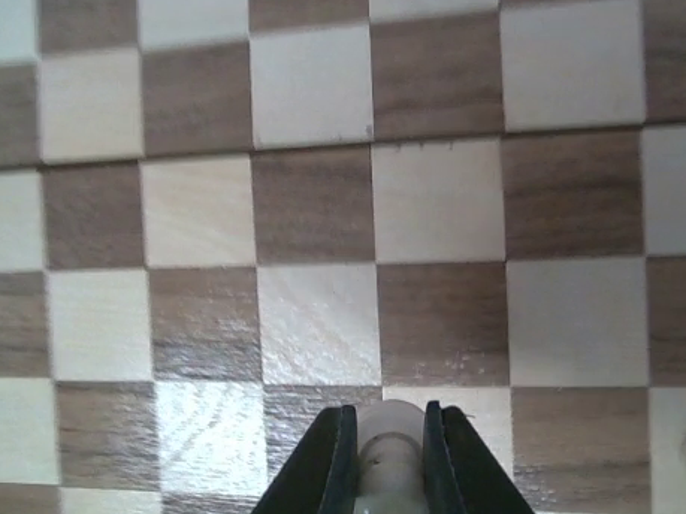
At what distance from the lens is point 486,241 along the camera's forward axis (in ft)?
0.440

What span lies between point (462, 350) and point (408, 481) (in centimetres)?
5.6

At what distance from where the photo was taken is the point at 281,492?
0.215 feet

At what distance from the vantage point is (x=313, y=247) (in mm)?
145

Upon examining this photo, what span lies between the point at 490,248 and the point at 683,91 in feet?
0.178

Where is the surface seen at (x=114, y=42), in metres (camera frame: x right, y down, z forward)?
(-0.060, -0.057, 0.155)

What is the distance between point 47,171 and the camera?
0.162 m

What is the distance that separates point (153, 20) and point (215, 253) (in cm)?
6.3

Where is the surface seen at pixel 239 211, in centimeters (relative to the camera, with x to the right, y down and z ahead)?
(-2.6, -1.2, 14.9)

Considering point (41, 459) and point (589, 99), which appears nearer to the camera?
point (589, 99)

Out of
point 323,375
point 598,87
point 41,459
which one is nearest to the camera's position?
point 598,87

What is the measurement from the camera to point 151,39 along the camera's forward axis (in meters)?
0.152

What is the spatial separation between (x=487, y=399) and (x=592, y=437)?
0.081 feet

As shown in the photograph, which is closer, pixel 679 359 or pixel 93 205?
pixel 679 359

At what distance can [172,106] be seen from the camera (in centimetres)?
15.1

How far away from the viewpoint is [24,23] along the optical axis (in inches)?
6.33

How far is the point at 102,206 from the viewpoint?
15.8 cm

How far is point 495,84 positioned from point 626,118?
0.030m

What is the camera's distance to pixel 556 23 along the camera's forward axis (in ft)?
0.416

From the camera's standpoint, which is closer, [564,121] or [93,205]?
[564,121]

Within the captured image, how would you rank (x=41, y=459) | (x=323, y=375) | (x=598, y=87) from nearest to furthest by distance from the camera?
(x=598, y=87) → (x=323, y=375) → (x=41, y=459)

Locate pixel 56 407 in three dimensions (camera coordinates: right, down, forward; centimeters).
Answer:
(-7.9, 4.1, 16.7)

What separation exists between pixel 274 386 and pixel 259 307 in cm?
2.0
